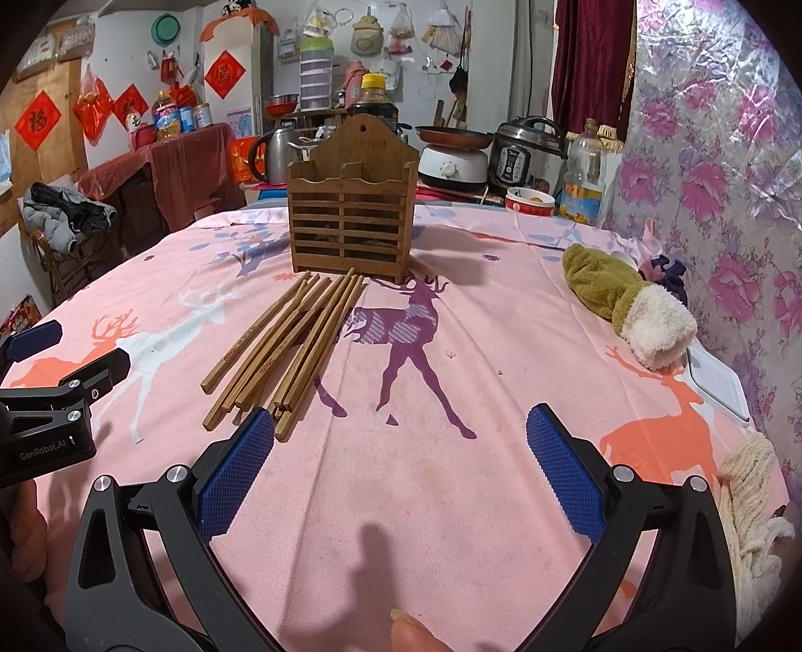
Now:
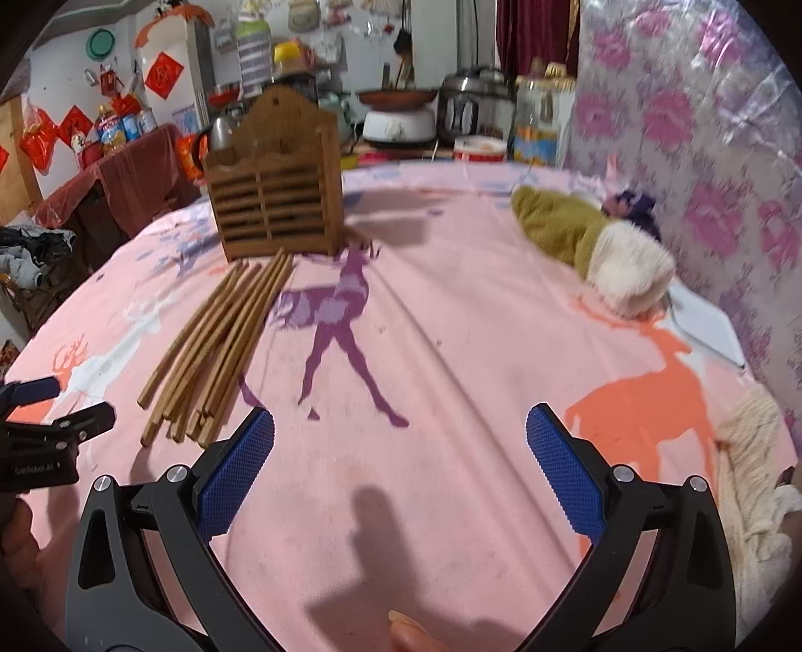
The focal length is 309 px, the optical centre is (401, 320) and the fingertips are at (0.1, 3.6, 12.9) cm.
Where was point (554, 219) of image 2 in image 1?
[599, 278]
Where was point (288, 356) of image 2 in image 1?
[365, 367]
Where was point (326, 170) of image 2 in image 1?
[407, 203]
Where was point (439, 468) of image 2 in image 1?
[501, 476]
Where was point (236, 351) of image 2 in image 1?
[315, 355]
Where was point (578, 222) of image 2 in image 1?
[619, 283]
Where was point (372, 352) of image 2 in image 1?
[444, 373]
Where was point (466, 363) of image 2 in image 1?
[523, 393]
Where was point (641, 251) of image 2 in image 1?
[669, 314]
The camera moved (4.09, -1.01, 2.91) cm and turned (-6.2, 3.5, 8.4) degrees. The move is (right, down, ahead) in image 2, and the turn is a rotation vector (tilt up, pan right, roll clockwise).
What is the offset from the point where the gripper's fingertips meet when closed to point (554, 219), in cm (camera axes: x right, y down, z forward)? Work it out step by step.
Same point in image 1: (599, 278)
Lens distortion: too large to triangulate
Depth ≈ 27.2 cm
Right of the camera ≈ 15.4 cm
Down from the camera ≈ -10.1 cm
From the fingertips = (right, down, depth) - fingertips = (15.4, -10.1, 27.2) - (0.1, 3.6, 12.9) = (15.3, -13.7, 14.3) cm
Between the fingers? no
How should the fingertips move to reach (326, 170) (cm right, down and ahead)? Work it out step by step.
Same point in image 1: (407, 203)
Lens distortion: too large to triangulate
Depth ≈ 27.0 cm
Right of the camera ≈ -7.4 cm
Down from the camera ≈ -14.7 cm
From the fingertips = (right, down, depth) - fingertips = (-7.4, -14.7, 27.0) - (0.1, 3.6, 12.9) = (-7.5, -18.3, 14.1) cm
Between the fingers? no
